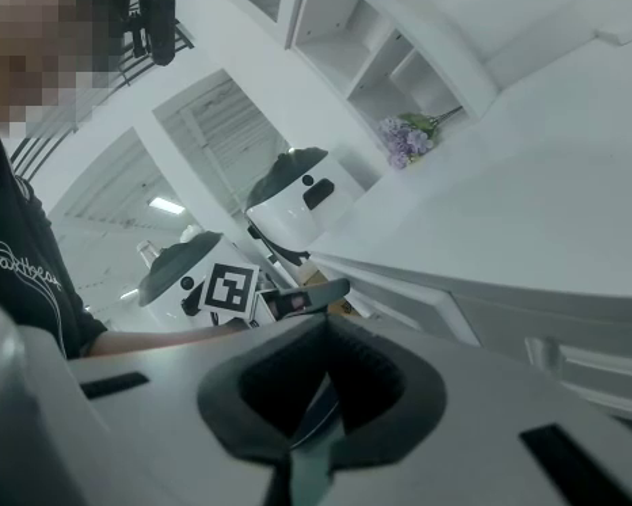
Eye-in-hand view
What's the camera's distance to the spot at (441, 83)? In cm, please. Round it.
41
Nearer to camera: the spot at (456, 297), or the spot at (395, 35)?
spot at (456, 297)
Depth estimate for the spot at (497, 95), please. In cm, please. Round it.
28
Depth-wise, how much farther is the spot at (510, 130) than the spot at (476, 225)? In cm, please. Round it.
4
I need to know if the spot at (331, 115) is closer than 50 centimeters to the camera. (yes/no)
no
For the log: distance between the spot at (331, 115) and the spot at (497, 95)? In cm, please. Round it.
81
